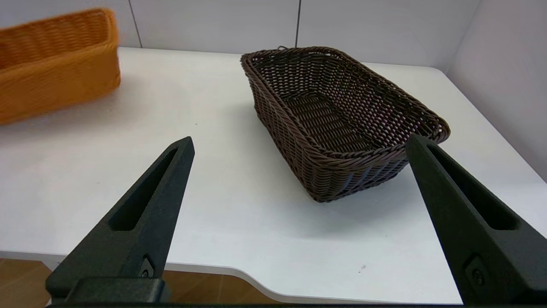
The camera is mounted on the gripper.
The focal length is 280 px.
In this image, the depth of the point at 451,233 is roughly 9 centimeters.
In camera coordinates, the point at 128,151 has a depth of 40 centimeters.
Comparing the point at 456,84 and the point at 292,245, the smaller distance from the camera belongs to the point at 292,245.
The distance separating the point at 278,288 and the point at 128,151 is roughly 29 centimeters.
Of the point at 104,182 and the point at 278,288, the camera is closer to the point at 278,288.
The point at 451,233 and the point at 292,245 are 21 centimeters apart.
